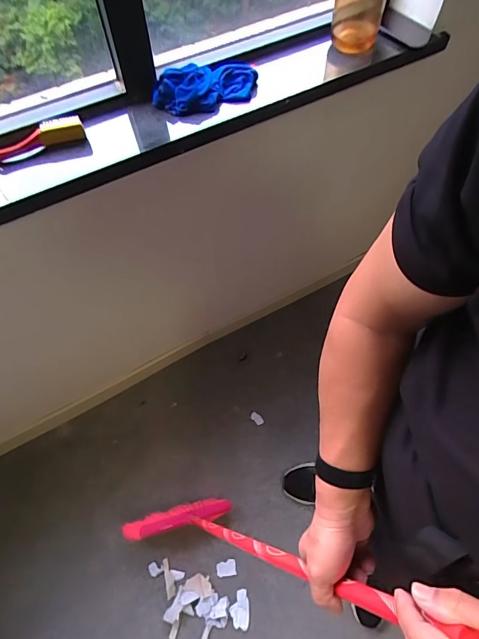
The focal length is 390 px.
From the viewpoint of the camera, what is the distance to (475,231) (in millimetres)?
228

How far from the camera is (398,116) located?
1.005 m

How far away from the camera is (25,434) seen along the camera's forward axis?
4.305 feet

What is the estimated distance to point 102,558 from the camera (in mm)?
1181

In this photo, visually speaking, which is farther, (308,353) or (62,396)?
(308,353)

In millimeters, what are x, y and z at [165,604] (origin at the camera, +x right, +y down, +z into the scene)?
(-215, 830, 1126)

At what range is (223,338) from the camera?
4.938 feet

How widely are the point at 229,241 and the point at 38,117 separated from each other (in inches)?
24.17

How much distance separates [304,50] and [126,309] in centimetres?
86.4

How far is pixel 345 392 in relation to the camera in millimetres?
401

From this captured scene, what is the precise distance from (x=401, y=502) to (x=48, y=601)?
1210 millimetres

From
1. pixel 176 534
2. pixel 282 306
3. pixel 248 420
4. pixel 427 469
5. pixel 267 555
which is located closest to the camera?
pixel 427 469

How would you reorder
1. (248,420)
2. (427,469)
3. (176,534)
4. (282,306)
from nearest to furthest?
1. (427,469)
2. (176,534)
3. (248,420)
4. (282,306)

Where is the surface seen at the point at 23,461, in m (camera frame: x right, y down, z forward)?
(-0.728, 0.479, 1.305)

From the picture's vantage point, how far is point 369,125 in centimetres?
98.9

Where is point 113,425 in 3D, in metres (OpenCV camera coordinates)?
(-0.442, 0.372, 1.356)

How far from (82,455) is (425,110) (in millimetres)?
1488

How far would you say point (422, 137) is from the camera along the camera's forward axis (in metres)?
1.138

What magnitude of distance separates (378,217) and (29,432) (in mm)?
1453

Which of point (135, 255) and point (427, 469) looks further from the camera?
point (135, 255)

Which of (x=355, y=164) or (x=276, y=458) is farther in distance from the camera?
(x=276, y=458)

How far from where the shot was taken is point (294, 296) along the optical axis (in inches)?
62.56

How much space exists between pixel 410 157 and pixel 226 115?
717 mm
